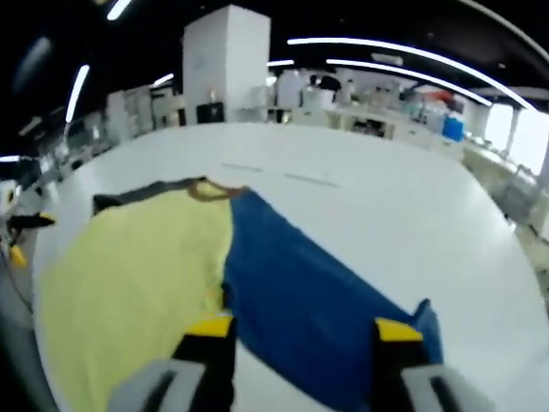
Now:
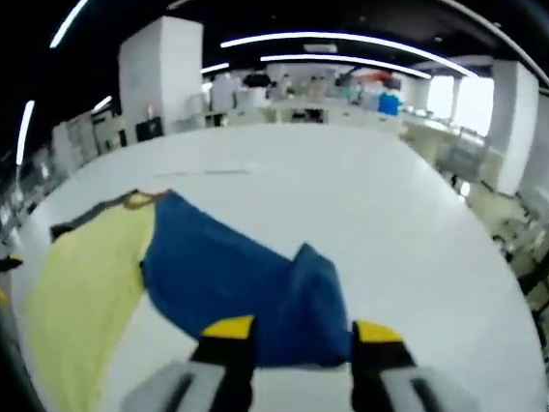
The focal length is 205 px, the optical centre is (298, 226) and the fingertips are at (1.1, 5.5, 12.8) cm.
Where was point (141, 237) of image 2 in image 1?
[216, 239]
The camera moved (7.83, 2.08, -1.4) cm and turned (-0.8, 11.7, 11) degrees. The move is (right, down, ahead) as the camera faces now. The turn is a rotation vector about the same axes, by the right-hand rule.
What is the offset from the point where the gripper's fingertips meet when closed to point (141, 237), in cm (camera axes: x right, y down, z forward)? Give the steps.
Match in image 1: (216, 239)
Lens distortion: too large to triangulate
Depth by eye ≈ 21.9 cm
Right of the camera ≈ -21.5 cm
Down from the camera ≈ 1.5 cm
From the fingertips = (right, down, depth) − fingertips = (-21.5, 1.5, 21.9) − (1.1, 5.5, 12.8) = (-22.6, -4.0, 9.1) cm
Between the fingers? no
